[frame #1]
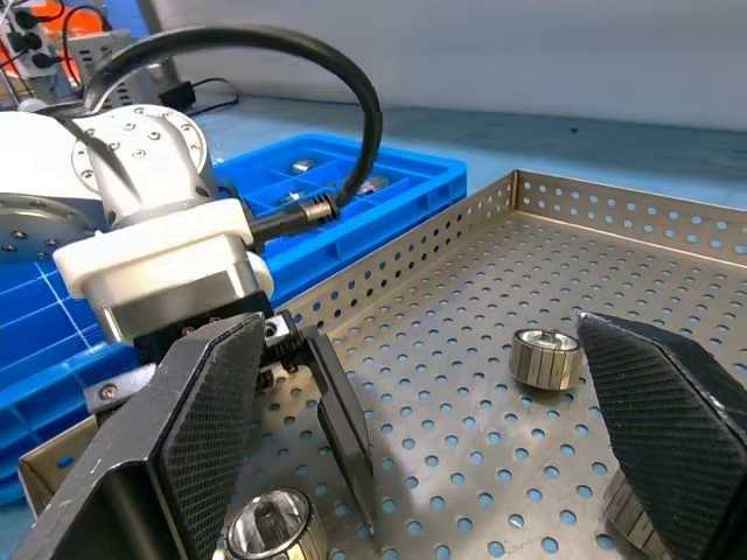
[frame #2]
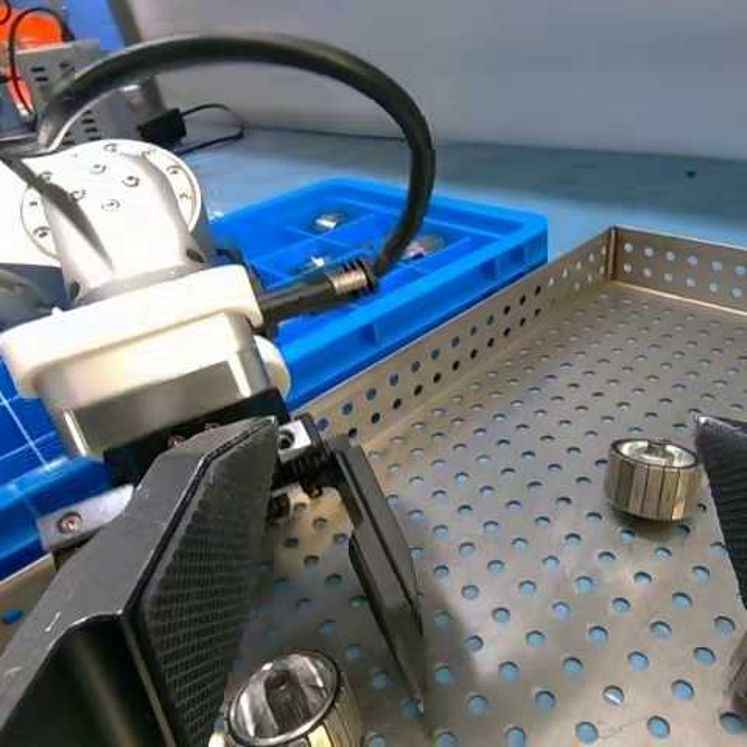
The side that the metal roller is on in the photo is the right.
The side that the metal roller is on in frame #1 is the right.
